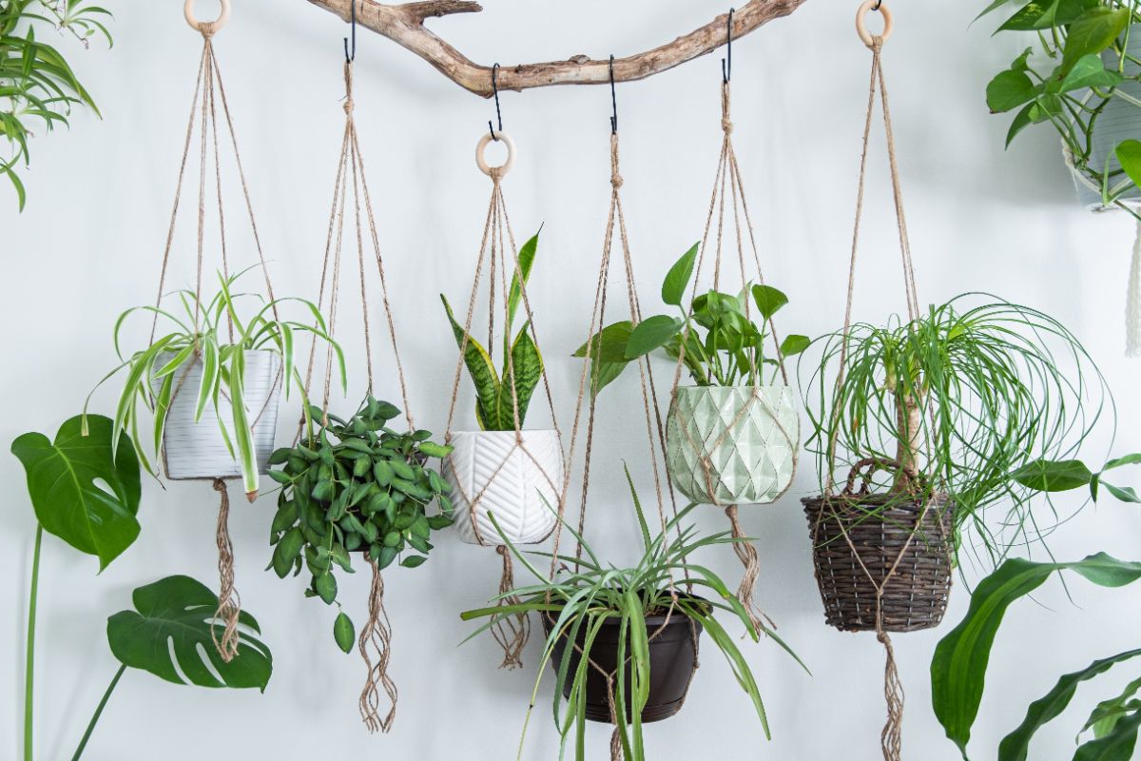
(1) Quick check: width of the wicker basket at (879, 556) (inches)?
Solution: 6.8 in
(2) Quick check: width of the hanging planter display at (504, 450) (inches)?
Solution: 4.2 in
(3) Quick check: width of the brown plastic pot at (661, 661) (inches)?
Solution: 5.7 in
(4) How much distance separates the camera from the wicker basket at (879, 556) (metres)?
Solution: 1.257 m
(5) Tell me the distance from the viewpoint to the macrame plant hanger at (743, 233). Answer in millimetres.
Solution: 1442 mm
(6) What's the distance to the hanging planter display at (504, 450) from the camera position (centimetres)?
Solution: 129.5 cm
